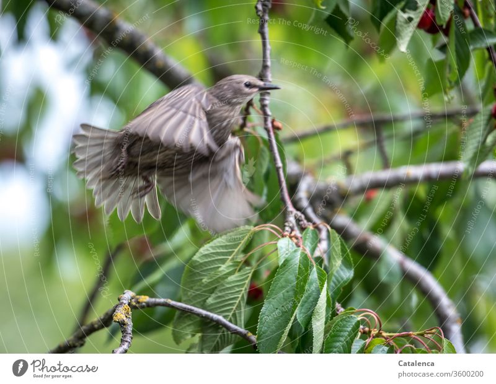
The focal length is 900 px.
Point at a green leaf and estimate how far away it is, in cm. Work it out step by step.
Position in the image: (208, 276)
Edges: (173, 337), (240, 226)
Size in the image = √((240 - 173)² + (337 - 226)²) = 130 px
Real size ≈ 11.2 cm
Distance = focal length · real size / size in the image = 900 · 11.2 / 130 = 77.5 cm
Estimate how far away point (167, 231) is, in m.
0.902
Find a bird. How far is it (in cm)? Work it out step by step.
Position in the image: (175, 156)
Edges: (85, 182), (279, 87)
Size in the image = √((279 - 85)² + (182 - 87)²) = 216 px
Real size ≈ 19.9 cm
Distance = focal length · real size / size in the image = 900 · 19.9 / 216 = 82.9 cm
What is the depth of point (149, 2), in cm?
112.2
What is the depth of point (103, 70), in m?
1.077
